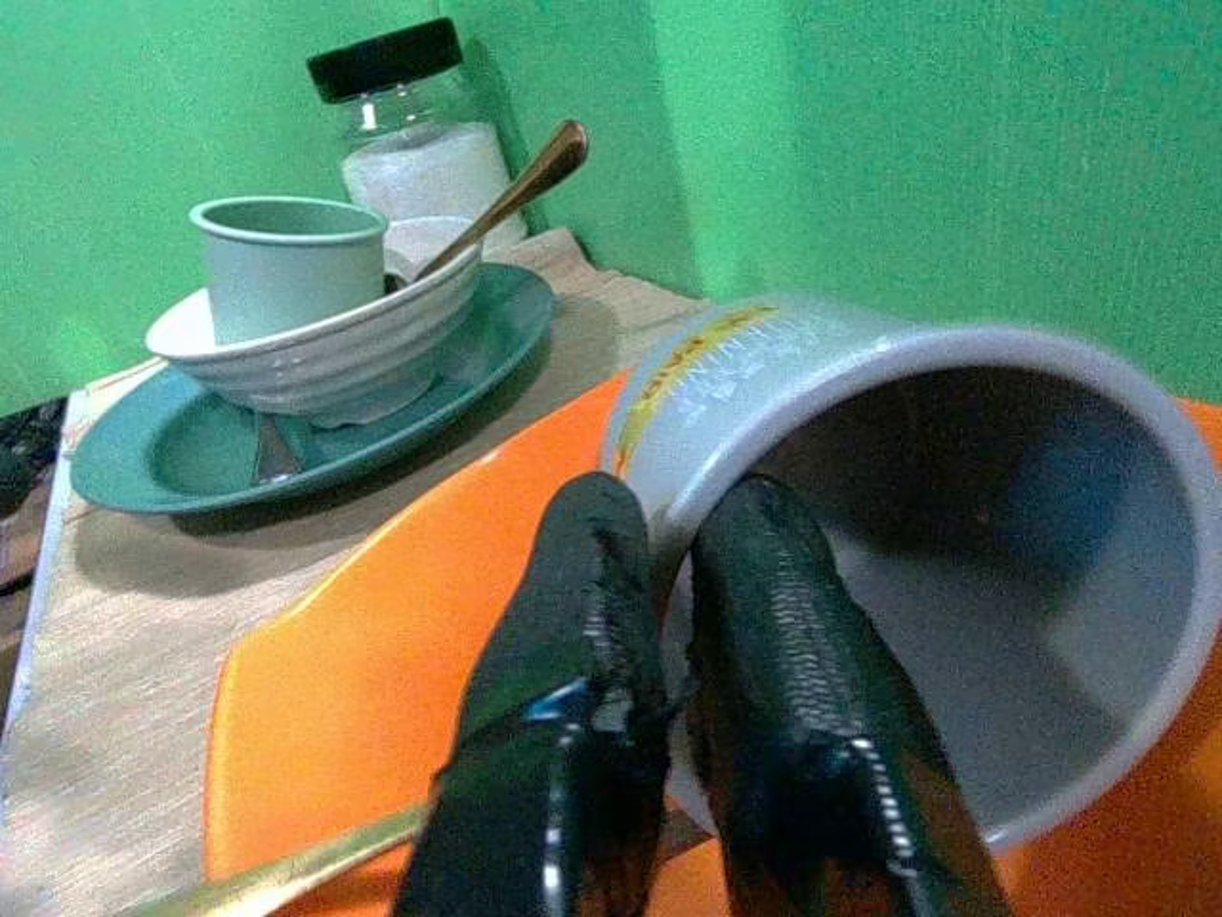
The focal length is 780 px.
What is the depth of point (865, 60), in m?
0.238
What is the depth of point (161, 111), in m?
0.525
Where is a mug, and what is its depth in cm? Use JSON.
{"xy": [294, 262], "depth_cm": 31.0}
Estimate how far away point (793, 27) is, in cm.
25.9
